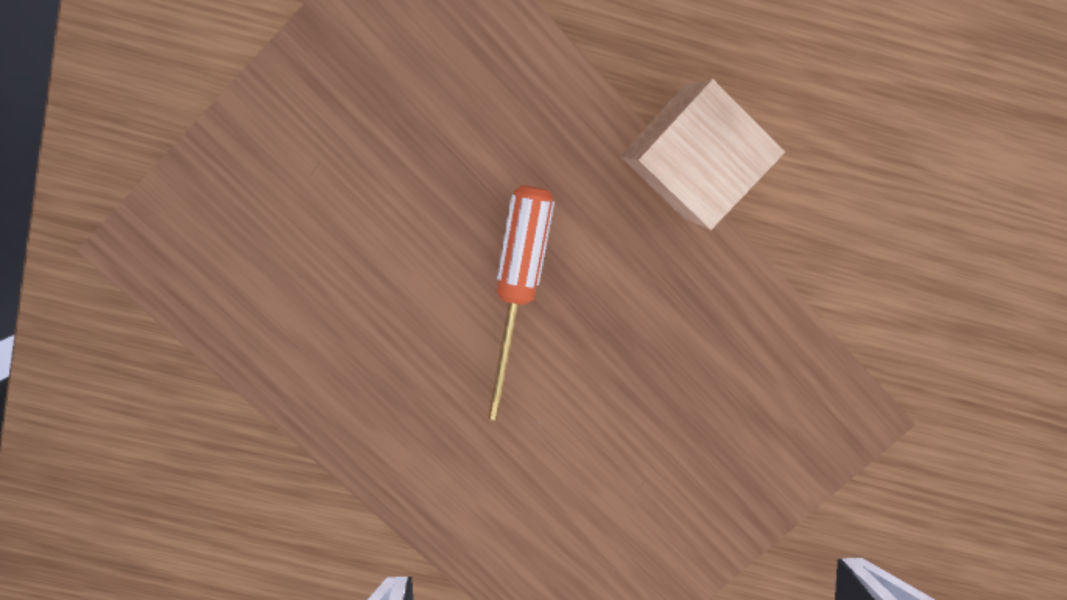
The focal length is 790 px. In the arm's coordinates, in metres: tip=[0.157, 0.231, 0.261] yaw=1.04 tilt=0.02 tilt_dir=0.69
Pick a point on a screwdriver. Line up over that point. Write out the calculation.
Screwdriver: pixel (521, 265)
Where the gripper would land: (529, 299)
Error right in the image ≈ -0.005 m
Error up in the image ≈ 0.022 m
Image right, in the arm's axes = (cos(yaw), sin(yaw)) = (cos(1.04), sin(1.04)) = (0.506, 0.862)
Image up, in the arm's axes = (-sin(yaw), cos(yaw)) = (-0.862, 0.506)
Move = error right × image right + error up × image up = -0.005 × (0.506, 0.862) + 0.022 × (-0.862, 0.506) = (-0.021, 0.007) m
Goal = tip + move = (0.157, 0.231) + (-0.021, 0.007) = (0.136, 0.238) m
Length of the move = √((-0.021)² + 0.007²) = 0.022 m
Lined up to begin with (within 0.02 m)? 0.022 ≥ 0.02, so no
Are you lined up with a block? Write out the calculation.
Block: pixel (701, 153)
Where the gripper would land: (529, 299)
Error right in the image ≈ 0.077 m
Error up in the image ≈ 0.073 m
Image right, in the arm's axes = (cos(yaw), sin(yaw)) = (cos(1.04), sin(1.04)) = (0.506, 0.862)
Image up, in the arm's axes = (-sin(yaw), cos(yaw)) = (-0.862, 0.506)
Move = error right × image right + error up × image up = 0.077 × (0.506, 0.862) + 0.073 × (-0.862, 0.506) = (-0.024, 0.103) m
Goal = tip + move = (0.157, 0.231) + (-0.024, 0.103) = (0.133, 0.334) m
Length of the move = √((-0.024)² + 0.103²) = 0.106 m
Lined up (within 0.02 m)? 0.106 ≥ 0.02, so no
